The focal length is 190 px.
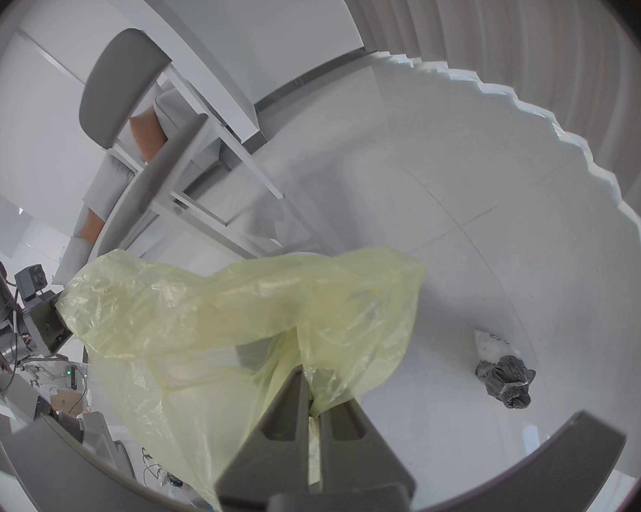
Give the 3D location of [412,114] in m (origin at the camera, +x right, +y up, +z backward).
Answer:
(0.403, 0.614, -0.693)

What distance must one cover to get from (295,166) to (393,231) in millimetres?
568

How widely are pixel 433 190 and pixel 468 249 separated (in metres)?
0.207

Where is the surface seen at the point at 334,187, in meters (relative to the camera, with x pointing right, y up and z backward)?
(0.053, 0.246, -0.681)

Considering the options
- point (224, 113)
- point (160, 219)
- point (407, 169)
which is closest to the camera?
point (160, 219)

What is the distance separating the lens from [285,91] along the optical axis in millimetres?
1419

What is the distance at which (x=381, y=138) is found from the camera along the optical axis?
0.701 m

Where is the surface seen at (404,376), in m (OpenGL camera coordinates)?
(0.188, -0.260, -0.362)

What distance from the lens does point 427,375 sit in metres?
0.343

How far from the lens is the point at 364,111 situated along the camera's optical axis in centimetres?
84.0

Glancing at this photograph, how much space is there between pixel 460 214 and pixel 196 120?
73.1 cm

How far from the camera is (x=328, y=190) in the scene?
68.8 cm

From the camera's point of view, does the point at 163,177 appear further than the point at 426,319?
No

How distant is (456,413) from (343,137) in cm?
101.8

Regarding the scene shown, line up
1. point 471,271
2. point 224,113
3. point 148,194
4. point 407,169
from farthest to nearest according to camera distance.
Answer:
1. point 224,113
2. point 407,169
3. point 471,271
4. point 148,194

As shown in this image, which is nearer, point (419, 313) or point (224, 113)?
point (419, 313)

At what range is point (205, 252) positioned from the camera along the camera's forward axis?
0.872m

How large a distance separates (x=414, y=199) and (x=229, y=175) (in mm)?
1109

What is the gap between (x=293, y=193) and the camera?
2.509 ft

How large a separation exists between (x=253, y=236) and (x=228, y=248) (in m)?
0.358

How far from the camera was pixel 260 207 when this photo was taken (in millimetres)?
823

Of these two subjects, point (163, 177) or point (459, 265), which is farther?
point (459, 265)

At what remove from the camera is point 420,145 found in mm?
606
